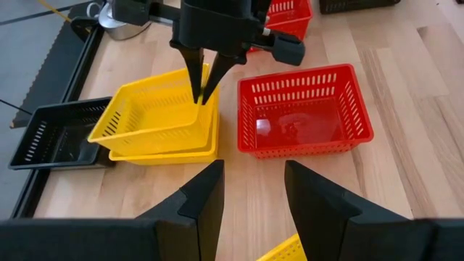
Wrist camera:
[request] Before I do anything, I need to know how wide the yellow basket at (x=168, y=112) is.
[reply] 15.7 centimeters
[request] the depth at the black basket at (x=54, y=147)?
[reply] 40.9 centimeters
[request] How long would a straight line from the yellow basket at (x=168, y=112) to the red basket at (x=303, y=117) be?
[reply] 21.0 centimeters
